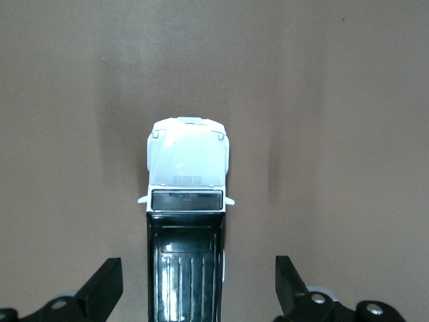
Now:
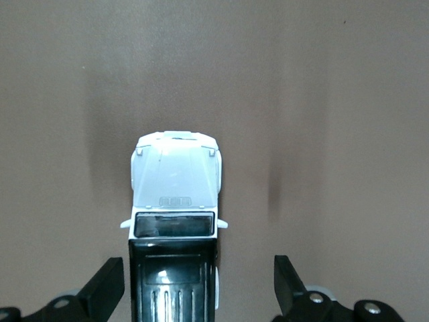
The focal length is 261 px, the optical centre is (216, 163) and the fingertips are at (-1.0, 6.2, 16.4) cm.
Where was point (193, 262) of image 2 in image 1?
[203, 233]
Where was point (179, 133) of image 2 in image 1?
[191, 119]
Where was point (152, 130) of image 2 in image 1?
[165, 116]
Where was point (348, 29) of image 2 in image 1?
[347, 25]
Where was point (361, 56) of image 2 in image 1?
[359, 50]
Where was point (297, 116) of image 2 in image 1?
[298, 106]
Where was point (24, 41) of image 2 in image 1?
[50, 34]
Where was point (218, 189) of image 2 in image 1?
[226, 170]
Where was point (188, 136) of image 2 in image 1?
[199, 122]
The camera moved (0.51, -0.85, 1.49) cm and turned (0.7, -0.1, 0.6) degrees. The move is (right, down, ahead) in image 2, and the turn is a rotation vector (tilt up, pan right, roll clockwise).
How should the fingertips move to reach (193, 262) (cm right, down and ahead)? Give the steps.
Match in image 1: (203, 233)
Lens distortion: small
With the camera's turn undone = (203, 233) rotated by (-0.7, 0.1, -0.6) degrees = (204, 237)
Disparity in y = 237 - 262 = -25 px
Pixels from centre = 237 - 163 = 74 px
Depth = (focal length · move down - pixels from centre · move ahead) / disparity = (261 · (-0.85) - 74 · 1.49) / (-25) = (-221.85 - 110.26) / (-25) = -332.11 / (-25) = 13.3 cm
Right of the camera = (x - centre x) · depth / focal length = (193 - 216) · 13.3 / 261 = -1.2 cm
Down from the camera = (y - centre y) · depth / focal length = (262 - 163) · 13.3 / 261 = 5.0 cm
From the fingertips = (right, down, depth) - fingertips = (-1.2, 5.0, 13.3) - (-1.0, 6.2, 16.4) = (-0.2, -1.2, -3.1) cm
If I closed now, would that point be between the fingertips? maybe
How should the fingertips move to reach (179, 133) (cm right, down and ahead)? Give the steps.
Match in image 1: (191, 119)
Lens distortion: small
With the camera's turn undone = (191, 119) rotated by (-0.7, 0.1, -0.6) degrees = (191, 123)
Disparity in x = 191 - 179 = 12 px
Pixels from centre = 191 - 216 = -25 px
Depth = (focal length · move right - pixels from centre · move ahead) / disparity = (261 · 0.51 - (-25) · 1.49) / 12 = (133.11 - (-37.25)) / 12 = 170.36 / 12 = 14.2 cm
Right of the camera = (x - centre x) · depth / focal length = (179 - 216) · 14.2 / 261 = -2.0 cm
Down from the camera = (y - centre y) · depth / focal length = (133 - 163) · 14.2 / 261 = -1.6 cm
From the fingertips = (right, down, depth) - fingertips = (-2.0, -1.6, 14.2) - (-1.0, 6.2, 16.4) = (-1.0, -7.8, -2.2) cm
If I closed now, would that point be between the fingertips? no
